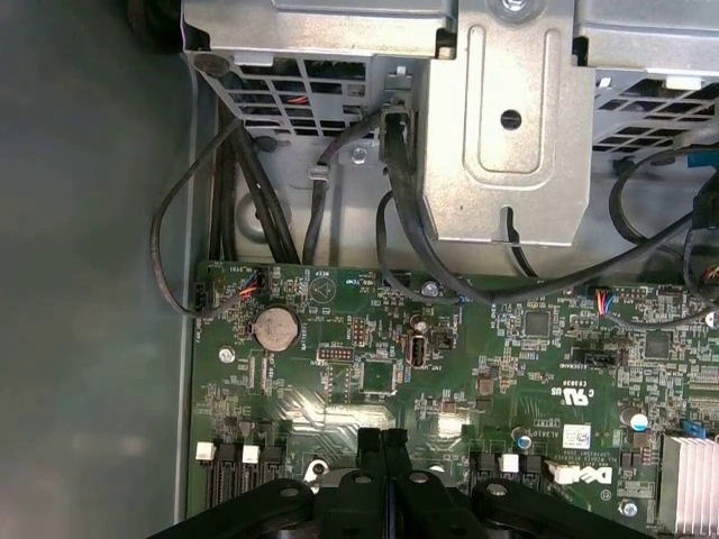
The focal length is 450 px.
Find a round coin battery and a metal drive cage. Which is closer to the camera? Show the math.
Round coin battery: pixel (274, 327), depth ≈ 20.5 cm
Metal drive cage: pixel (506, 136), depth ≈ 12.8 cm
Comparison: 12.8 < 20.5
Closer to the camera: metal drive cage
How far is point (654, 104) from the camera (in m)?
0.15
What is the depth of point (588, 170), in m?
0.13
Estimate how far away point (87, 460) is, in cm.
13.1
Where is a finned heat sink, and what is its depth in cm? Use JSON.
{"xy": [688, 478], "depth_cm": 20.1}
